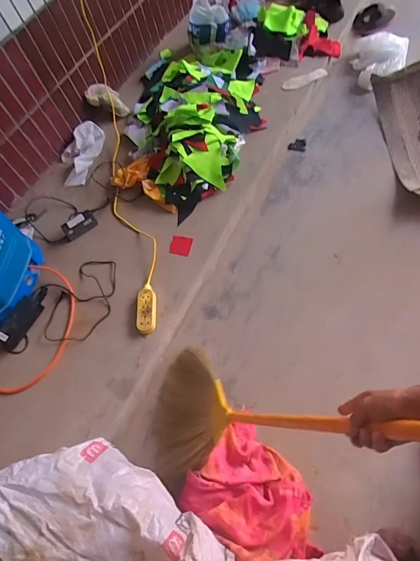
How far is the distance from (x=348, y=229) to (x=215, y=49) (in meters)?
1.321

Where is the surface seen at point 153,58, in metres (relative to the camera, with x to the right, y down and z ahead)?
(-0.335, -1.302, 2.132)

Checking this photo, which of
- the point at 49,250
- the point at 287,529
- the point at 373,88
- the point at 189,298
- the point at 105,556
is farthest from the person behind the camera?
the point at 373,88

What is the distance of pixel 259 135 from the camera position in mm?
1630

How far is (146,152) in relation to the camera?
5.179 feet

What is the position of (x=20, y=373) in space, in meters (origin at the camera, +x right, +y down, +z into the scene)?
(-0.610, 0.298, 1.166)

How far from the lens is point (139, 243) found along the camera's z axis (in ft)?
4.584

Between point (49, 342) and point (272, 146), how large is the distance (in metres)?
1.217

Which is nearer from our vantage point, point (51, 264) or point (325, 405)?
point (325, 405)

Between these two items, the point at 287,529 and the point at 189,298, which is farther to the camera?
the point at 189,298

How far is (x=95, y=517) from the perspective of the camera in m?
0.801

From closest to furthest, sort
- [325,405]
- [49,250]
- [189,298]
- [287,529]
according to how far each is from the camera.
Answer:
[287,529] < [325,405] < [189,298] < [49,250]

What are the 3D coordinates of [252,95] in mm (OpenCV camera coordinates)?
(209, -905, 1778)

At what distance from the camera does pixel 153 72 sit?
6.674 feet

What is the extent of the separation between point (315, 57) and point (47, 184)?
4.958 ft

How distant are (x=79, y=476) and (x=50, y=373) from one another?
39.7 cm

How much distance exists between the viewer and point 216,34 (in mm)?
1978

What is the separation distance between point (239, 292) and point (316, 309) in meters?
0.281

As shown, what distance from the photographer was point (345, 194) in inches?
56.20

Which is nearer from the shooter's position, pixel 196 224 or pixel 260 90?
pixel 196 224

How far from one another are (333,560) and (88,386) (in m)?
0.775

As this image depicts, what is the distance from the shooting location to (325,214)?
1397mm

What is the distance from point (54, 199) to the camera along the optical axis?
1.592m
